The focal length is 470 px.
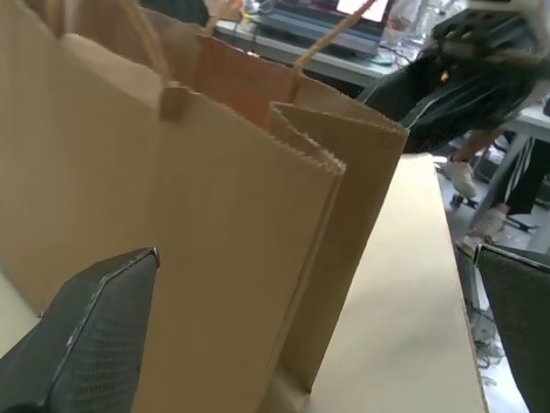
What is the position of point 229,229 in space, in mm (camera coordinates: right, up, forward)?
(-15, -8, 160)

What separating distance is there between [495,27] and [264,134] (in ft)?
0.541

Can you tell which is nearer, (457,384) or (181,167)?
(181,167)

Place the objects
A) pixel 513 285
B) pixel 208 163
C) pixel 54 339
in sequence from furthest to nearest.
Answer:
pixel 208 163
pixel 513 285
pixel 54 339

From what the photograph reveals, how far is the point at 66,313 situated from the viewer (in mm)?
66

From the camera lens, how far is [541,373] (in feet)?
0.255

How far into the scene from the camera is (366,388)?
0.280 meters

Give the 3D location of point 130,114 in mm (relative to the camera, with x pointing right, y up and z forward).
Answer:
(-55, 35, 179)

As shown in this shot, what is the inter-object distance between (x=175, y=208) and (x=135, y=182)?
24 mm

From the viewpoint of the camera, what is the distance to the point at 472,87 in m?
0.244

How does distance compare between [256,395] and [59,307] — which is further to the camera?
[256,395]

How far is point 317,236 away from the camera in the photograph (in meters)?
0.142

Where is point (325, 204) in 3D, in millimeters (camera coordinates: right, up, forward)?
(15, 0, 138)

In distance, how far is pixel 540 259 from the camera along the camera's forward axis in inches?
3.23

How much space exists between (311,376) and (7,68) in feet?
0.744

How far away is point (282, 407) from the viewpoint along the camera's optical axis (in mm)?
245

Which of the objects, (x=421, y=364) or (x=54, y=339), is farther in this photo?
(x=421, y=364)

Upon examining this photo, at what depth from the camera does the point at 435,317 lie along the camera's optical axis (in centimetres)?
36.3

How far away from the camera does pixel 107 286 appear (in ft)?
0.240

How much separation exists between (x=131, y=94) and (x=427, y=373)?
0.255 meters

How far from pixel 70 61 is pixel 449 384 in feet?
0.951

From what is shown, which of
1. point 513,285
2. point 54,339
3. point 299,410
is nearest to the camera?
point 54,339

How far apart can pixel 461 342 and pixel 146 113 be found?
0.288m
